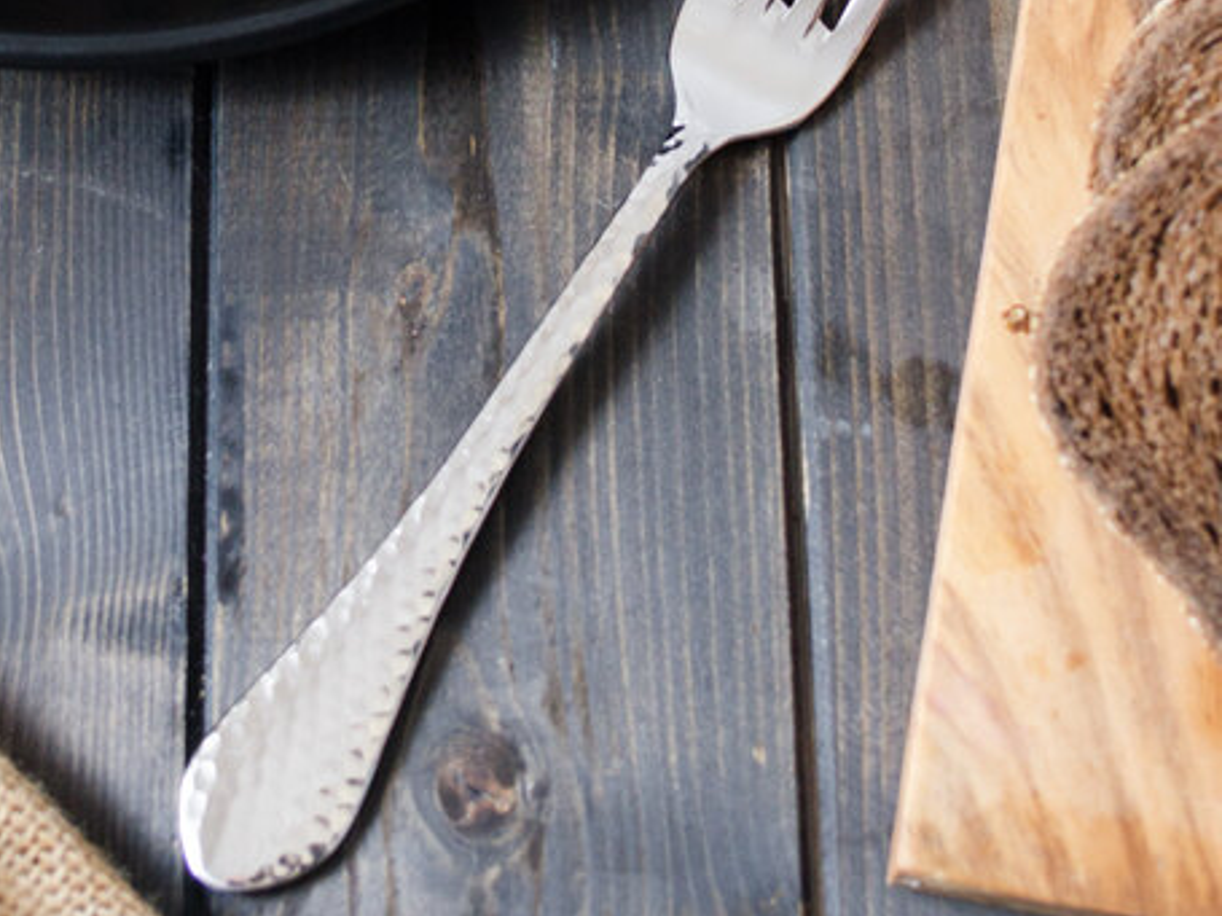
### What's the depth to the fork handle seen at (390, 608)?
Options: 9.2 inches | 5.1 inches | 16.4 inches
16.4 inches

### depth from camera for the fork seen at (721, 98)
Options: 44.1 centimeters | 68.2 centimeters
44.1 centimeters

